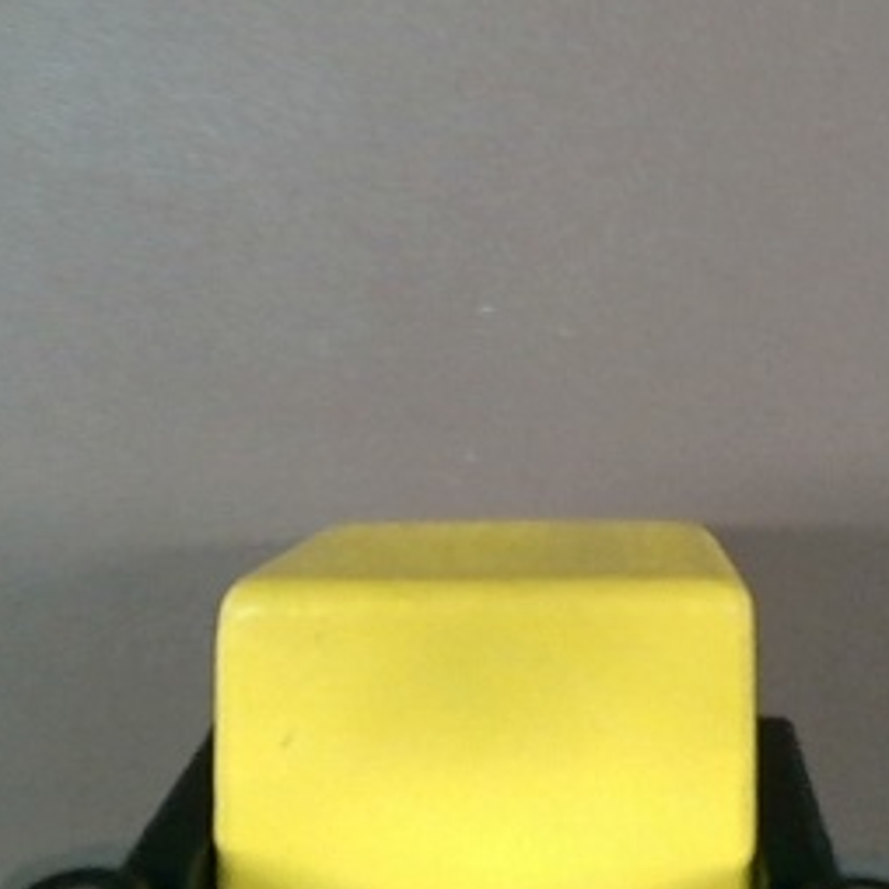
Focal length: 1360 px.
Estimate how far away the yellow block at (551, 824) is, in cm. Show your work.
Physical size: about 4.7 cm
Edge pixels: (215, 824), (754, 824)
Apparent size = 754 - 215 = 539 px
Distance from the camera = focal length * physical size / apparent size = 1360 * 4.7 / 539 = 11.9 cm
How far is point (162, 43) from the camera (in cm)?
21.6
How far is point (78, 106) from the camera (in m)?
0.217
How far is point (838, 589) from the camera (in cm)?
21.1
